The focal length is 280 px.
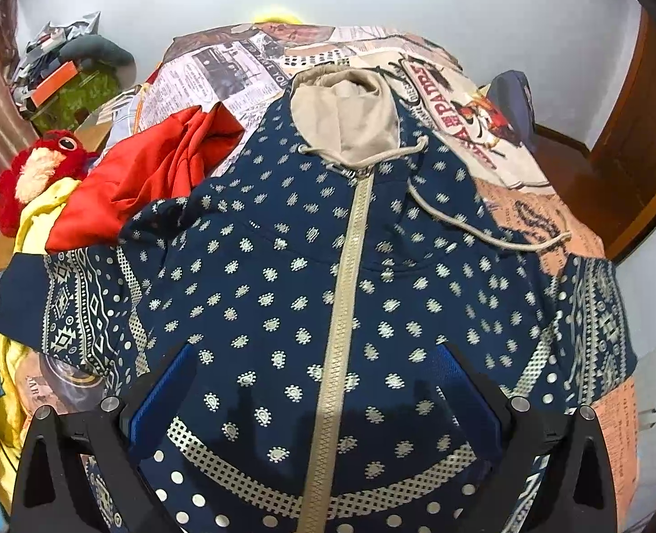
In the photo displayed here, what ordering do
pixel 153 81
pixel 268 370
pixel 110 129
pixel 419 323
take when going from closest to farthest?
1. pixel 268 370
2. pixel 419 323
3. pixel 153 81
4. pixel 110 129

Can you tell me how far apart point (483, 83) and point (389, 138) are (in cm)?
146.2

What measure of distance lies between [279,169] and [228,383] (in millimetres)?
190

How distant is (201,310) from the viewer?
0.198 m

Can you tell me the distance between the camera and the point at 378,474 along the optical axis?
0.405 feet

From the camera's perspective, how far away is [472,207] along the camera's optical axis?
0.226m

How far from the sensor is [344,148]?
238 mm

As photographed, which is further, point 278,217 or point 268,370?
point 278,217

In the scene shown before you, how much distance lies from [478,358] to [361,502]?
0.130m

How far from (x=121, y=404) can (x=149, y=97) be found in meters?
0.603

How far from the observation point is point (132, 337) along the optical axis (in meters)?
0.202

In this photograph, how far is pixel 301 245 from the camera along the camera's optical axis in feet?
0.711

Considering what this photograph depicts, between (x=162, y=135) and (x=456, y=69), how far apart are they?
24.91 inches

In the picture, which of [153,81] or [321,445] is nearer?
[321,445]

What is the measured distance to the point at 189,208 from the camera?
0.235m

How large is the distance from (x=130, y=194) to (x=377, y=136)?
0.251 metres

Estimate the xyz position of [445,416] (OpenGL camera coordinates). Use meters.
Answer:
(0.077, -0.096, -0.150)

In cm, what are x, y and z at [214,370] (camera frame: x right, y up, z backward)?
(-7.3, -6.9, -16.3)

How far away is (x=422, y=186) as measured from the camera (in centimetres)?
24.0

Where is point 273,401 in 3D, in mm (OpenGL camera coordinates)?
(-32, -82, -154)

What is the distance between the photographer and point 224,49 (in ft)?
1.417

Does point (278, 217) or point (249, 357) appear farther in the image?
point (278, 217)

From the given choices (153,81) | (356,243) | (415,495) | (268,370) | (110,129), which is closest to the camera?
(415,495)
